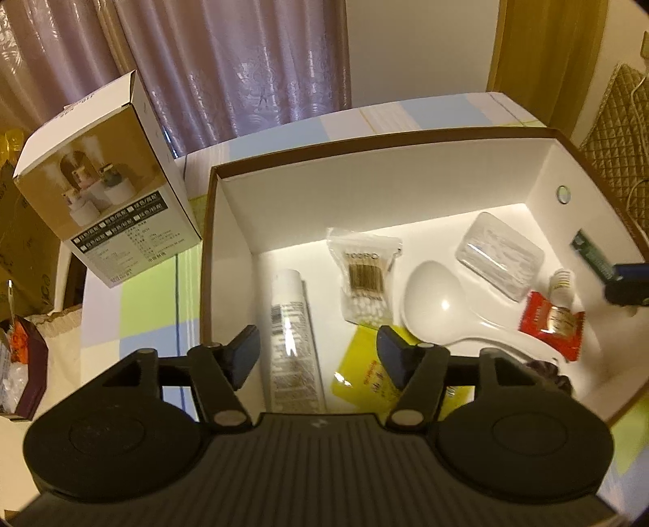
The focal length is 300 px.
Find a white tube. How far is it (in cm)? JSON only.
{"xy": [294, 337], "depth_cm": 23.0}
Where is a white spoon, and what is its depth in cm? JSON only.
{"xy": [438, 304], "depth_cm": 24.8}
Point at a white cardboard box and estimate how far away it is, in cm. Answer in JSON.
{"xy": [227, 227], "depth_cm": 22.7}
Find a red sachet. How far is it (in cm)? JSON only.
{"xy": [554, 320], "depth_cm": 20.6}
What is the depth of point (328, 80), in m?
1.215
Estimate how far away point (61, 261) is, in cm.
78.0
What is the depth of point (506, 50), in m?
0.409
